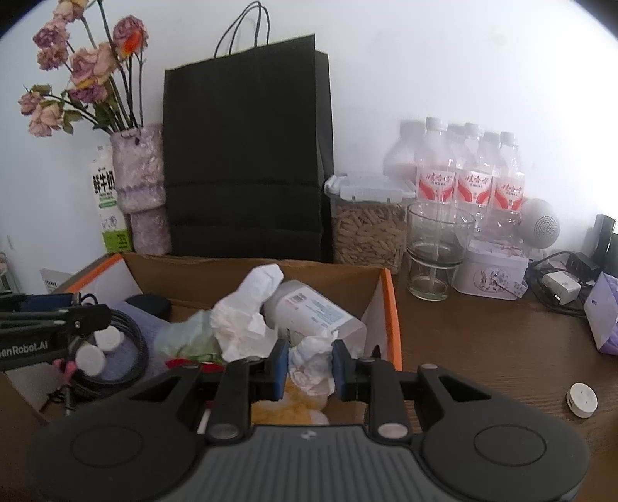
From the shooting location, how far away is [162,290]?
33.1cm

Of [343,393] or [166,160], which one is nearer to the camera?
[343,393]

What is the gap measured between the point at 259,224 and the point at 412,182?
0.231 metres

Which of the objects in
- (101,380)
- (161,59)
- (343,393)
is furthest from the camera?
(161,59)

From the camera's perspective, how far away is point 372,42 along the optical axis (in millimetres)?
325

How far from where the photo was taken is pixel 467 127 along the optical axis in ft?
1.111

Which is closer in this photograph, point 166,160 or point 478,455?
point 478,455

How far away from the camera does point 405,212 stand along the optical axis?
1.145ft

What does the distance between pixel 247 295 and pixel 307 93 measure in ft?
0.809

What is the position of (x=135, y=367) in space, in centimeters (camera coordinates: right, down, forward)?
(-15.4, 7.9, 21.2)

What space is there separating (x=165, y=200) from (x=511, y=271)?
54.4cm

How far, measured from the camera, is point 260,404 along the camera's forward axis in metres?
0.148

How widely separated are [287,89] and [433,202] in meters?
0.246

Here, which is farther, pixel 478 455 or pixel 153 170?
pixel 153 170

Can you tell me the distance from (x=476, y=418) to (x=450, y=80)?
47.2 centimetres

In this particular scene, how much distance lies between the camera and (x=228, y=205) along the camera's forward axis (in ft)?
1.297

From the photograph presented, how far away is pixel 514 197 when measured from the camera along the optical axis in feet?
1.125

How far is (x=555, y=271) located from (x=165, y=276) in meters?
0.596

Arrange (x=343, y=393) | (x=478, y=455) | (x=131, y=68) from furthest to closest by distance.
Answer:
(x=131, y=68)
(x=343, y=393)
(x=478, y=455)

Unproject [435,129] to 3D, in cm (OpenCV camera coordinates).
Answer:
(17.9, -21.4, 34.2)

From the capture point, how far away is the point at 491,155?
345 mm

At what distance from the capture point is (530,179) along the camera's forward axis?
360 mm

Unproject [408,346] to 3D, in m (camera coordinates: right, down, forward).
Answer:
(0.099, 0.068, 0.272)
